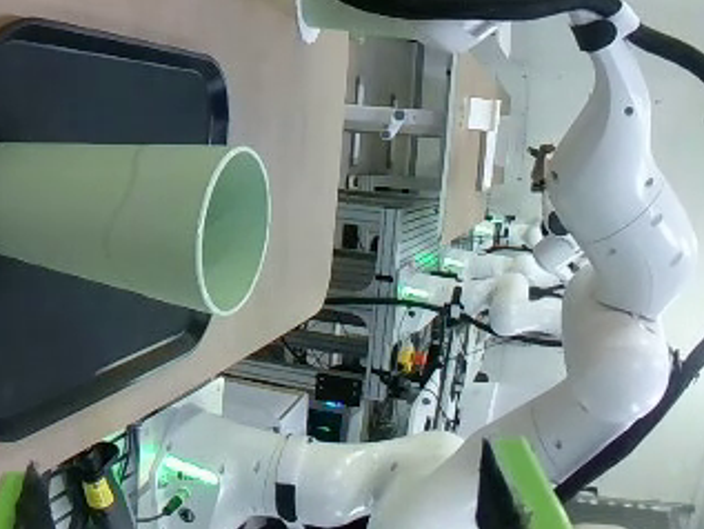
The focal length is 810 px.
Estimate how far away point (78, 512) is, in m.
0.812
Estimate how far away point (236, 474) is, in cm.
96.7
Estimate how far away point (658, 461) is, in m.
4.659
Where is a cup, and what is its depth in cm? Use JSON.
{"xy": [156, 223], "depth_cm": 37.4}
